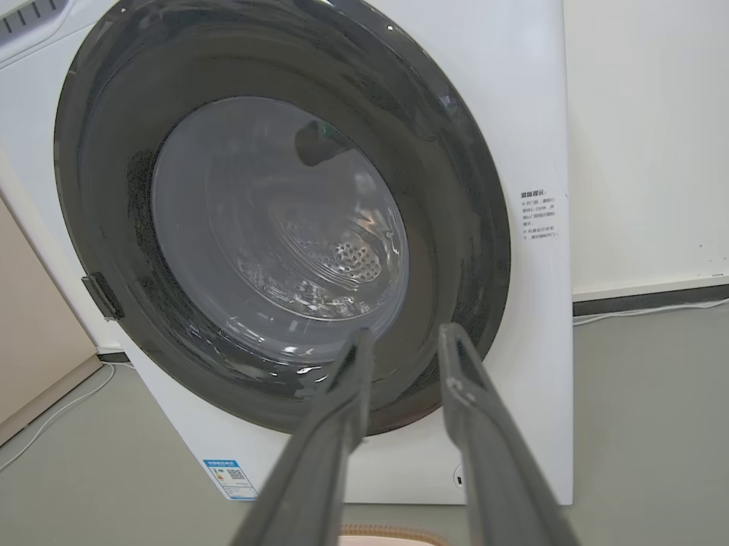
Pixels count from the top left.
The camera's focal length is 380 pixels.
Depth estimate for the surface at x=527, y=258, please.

12.3 in

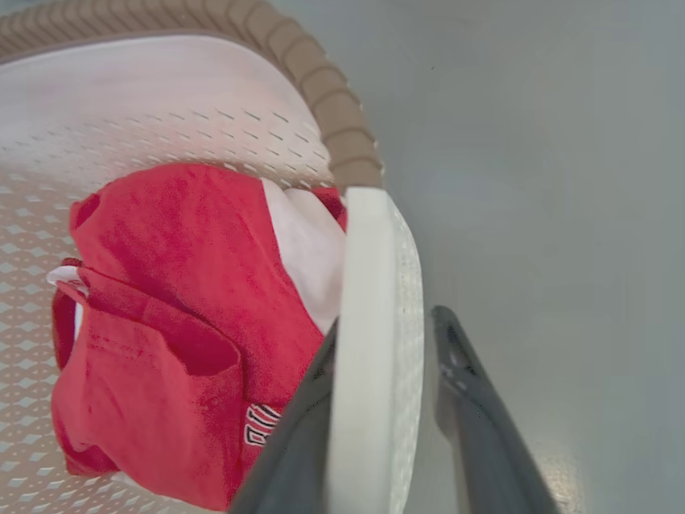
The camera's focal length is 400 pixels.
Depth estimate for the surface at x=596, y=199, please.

6.9 in

